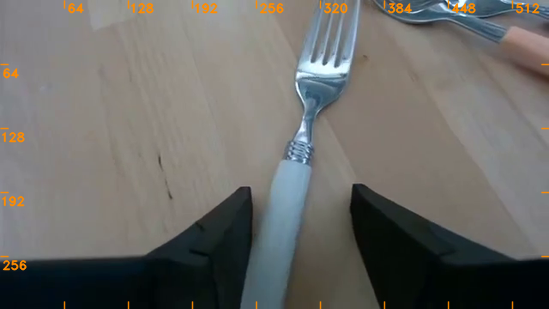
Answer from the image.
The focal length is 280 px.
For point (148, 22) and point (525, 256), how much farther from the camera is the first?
About 0.045 metres
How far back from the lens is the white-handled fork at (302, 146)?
About 0.109 metres
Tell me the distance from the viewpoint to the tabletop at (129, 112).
About 0.121 metres
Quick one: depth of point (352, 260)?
About 0.097 metres
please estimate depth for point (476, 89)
About 0.117 metres
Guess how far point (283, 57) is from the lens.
About 0.127 metres
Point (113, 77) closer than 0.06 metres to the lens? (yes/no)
No
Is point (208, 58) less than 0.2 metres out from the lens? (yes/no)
Yes
